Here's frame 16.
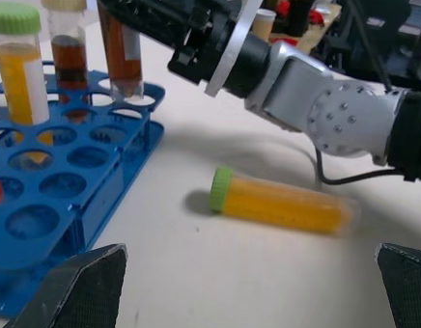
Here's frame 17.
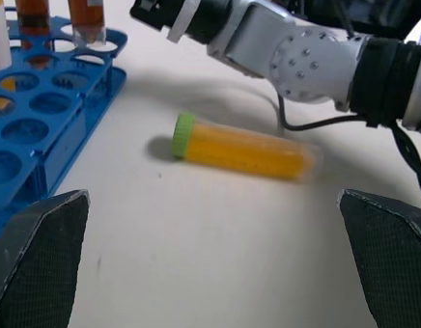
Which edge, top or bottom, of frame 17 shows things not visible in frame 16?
bottom
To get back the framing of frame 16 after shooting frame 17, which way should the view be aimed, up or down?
up
